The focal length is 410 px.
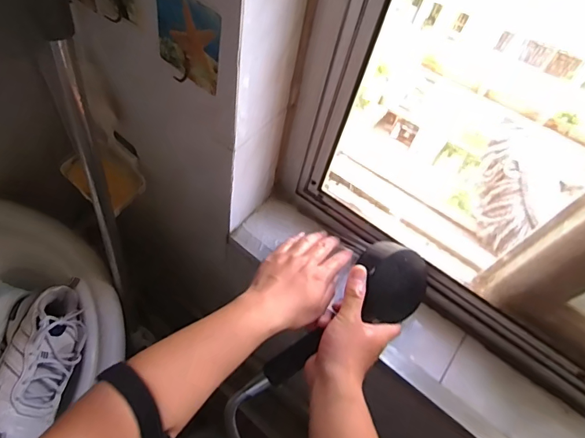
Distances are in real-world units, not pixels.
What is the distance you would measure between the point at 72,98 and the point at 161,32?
0.481ft

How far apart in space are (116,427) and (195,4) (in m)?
0.338

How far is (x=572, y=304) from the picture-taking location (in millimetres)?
468

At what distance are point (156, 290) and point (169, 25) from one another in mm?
463

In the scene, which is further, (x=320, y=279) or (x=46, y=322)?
(x=46, y=322)

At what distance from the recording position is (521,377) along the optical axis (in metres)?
0.541

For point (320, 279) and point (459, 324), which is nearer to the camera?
point (320, 279)

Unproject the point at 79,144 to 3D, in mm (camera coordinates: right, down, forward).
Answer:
(-266, -92, 468)

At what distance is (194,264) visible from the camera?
0.679m

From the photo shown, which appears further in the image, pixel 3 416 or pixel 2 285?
pixel 2 285

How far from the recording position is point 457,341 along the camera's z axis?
21.58 inches

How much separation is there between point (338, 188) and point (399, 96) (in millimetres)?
320

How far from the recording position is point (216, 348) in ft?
1.256

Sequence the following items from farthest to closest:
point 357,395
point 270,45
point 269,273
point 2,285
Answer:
1. point 2,285
2. point 269,273
3. point 357,395
4. point 270,45

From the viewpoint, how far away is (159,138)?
1.918ft

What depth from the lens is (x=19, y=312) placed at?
0.620 m

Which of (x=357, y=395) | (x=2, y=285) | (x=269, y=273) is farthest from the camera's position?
(x=2, y=285)

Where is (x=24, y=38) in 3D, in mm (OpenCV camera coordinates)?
(-405, -274, 539)

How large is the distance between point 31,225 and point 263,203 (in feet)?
1.454

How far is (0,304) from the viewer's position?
24.47 inches

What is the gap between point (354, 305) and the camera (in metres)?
0.465

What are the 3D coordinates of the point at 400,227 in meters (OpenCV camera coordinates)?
(0.140, 0.008, 0.606)

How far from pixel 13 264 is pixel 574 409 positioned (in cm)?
82.9
